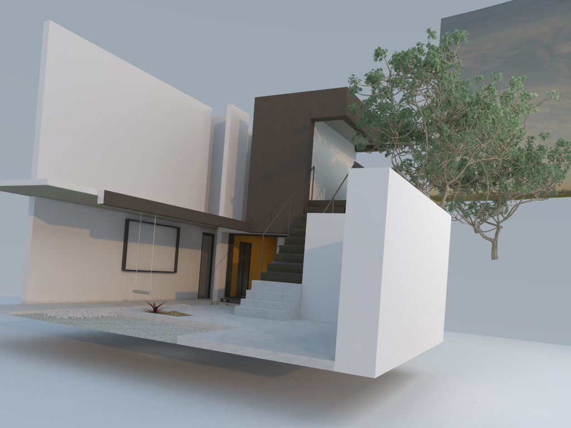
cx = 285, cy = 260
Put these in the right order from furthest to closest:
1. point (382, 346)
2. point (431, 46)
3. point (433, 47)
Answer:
point (431, 46), point (433, 47), point (382, 346)

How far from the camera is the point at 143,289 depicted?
12831 mm

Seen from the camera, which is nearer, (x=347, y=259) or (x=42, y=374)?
(x=347, y=259)

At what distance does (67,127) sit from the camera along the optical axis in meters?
10.5

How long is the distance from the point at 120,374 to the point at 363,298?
4071 millimetres

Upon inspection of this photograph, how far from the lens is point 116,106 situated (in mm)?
11705

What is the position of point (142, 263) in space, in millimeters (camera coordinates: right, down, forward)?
(-3694, 87, 12716)

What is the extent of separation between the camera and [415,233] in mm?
6780

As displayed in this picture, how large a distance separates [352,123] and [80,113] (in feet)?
21.9

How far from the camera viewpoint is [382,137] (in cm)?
1155

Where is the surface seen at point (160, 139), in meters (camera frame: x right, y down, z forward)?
(-3.32, -3.22, 13.06)

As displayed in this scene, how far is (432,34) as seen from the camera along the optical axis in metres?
8.83

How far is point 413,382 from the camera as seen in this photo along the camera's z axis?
27.8ft

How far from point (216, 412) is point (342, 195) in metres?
10.4

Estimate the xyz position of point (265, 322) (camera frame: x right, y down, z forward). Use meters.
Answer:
(-0.38, 1.16, 9.13)

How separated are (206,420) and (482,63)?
73.2ft

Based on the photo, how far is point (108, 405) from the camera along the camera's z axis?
5.85m

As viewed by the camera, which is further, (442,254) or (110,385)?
(442,254)

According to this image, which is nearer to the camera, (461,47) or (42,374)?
(42,374)

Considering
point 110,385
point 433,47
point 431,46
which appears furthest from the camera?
point 431,46

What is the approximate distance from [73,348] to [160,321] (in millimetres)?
1785

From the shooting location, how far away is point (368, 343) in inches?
217

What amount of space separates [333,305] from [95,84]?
23.9ft
